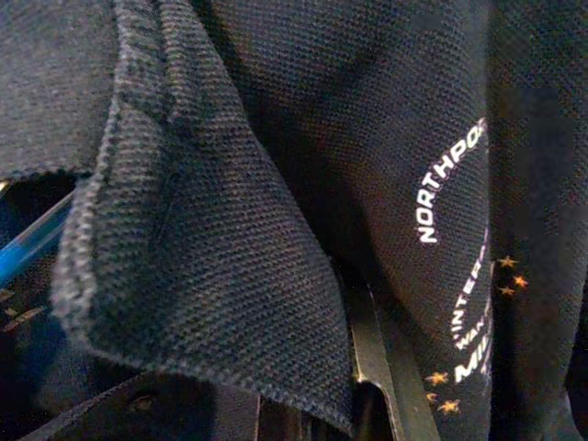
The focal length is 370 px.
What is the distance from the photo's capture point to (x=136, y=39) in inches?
2.29

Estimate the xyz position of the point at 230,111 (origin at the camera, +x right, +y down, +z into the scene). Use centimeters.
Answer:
(-1.1, -1.8, 6.4)

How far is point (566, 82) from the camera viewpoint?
0.077m

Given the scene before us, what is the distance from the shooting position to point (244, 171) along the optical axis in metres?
0.063

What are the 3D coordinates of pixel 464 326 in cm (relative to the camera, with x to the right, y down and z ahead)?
(4.5, 2.9, 9.8)

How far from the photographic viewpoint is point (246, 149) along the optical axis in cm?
6.4

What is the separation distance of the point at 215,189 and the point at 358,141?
35 millimetres

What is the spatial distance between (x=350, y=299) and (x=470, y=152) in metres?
0.037

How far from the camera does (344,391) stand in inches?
2.40

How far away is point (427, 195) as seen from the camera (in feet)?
0.243

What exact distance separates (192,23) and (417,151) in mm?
50

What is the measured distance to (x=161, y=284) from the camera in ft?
0.186

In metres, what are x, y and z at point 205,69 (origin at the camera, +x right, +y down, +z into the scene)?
(-0.015, -0.025, 0.063)

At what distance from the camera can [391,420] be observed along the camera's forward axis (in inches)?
2.60

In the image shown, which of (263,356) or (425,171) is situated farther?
(425,171)

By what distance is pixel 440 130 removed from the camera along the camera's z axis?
0.077m

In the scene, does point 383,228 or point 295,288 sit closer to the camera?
point 295,288

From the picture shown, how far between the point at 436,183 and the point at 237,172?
1.54 inches

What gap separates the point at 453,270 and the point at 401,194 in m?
0.021

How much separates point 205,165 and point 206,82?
0.048ft

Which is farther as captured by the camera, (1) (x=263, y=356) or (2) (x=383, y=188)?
(2) (x=383, y=188)
